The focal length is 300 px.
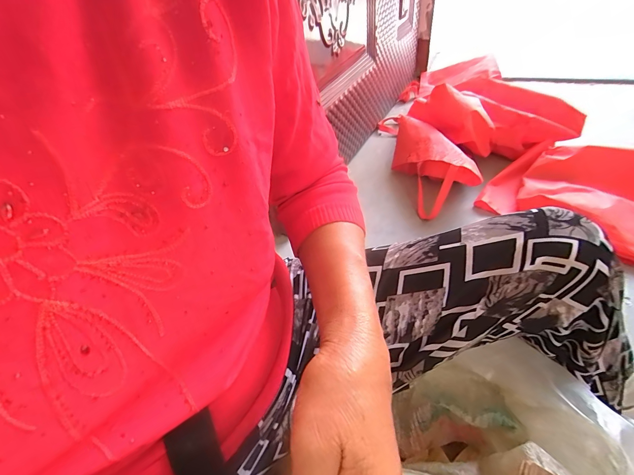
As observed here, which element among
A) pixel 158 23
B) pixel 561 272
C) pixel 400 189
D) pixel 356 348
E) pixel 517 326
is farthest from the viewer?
pixel 400 189

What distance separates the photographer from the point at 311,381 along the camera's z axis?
171 millimetres

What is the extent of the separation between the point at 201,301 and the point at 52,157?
103mm

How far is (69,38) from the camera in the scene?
0.367 feet

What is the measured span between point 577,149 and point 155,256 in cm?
115.9

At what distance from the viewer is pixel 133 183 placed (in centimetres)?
14.8

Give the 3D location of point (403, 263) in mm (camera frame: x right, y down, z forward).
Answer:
(93, 28, 327)

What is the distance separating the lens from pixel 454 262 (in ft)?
0.981

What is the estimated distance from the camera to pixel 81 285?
140mm

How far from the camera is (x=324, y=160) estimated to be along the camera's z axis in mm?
289

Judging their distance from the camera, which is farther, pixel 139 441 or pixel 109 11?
pixel 139 441

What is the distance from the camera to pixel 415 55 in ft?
5.067

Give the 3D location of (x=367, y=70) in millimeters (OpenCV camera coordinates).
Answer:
(179, -592, 1076)

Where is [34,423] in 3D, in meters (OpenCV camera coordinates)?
(-0.127, 0.084, 0.137)

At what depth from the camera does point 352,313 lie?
19.9 cm

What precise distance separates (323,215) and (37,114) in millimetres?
197

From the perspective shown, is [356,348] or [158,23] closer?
[158,23]

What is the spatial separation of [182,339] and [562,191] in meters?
1.029

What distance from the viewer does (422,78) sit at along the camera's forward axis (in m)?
1.579

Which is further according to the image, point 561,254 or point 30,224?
point 561,254

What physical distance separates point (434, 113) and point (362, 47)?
33.4 cm

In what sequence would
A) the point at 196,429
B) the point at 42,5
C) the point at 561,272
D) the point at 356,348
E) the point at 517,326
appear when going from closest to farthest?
1. the point at 42,5
2. the point at 356,348
3. the point at 196,429
4. the point at 561,272
5. the point at 517,326

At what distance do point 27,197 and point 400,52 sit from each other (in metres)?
1.553
